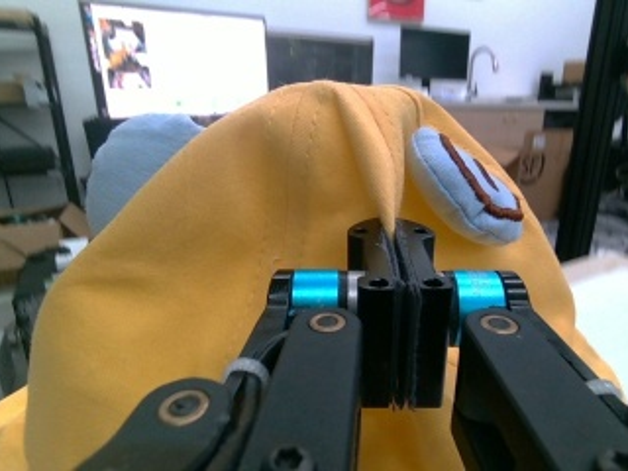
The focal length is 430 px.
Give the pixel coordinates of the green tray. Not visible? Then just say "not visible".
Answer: not visible
